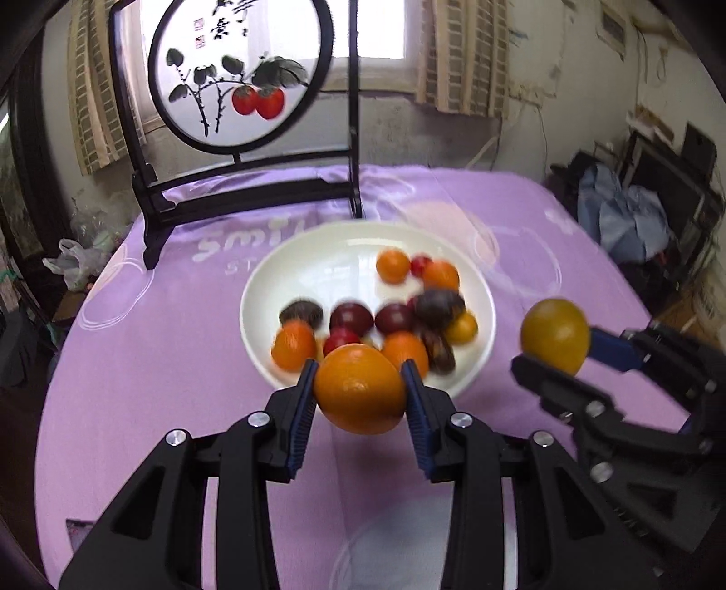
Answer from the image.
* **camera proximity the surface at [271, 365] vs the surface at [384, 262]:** the surface at [271, 365]
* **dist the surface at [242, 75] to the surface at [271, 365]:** 13.5 inches
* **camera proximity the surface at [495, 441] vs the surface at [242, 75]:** the surface at [495, 441]
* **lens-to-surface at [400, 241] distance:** 13.7 inches
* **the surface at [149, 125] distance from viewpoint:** 26.3 inches
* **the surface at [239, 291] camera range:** 12.2 inches
